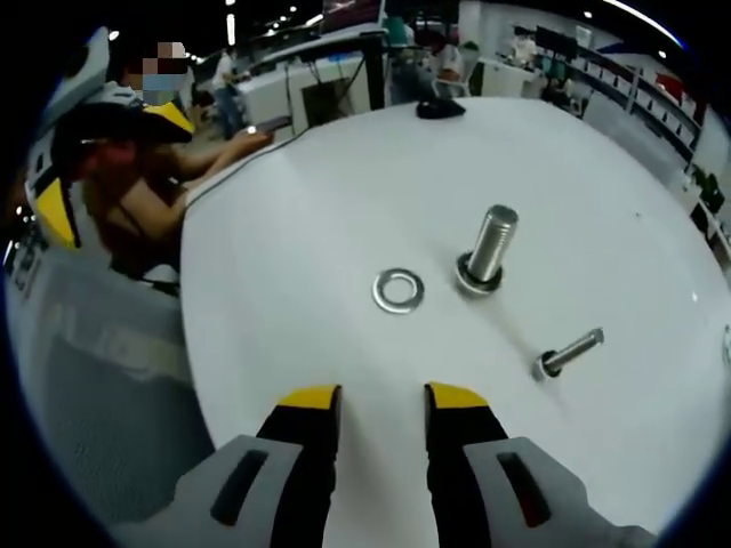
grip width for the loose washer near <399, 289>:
3.7 cm
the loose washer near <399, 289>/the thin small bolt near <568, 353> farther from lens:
the loose washer
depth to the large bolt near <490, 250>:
13.3 cm
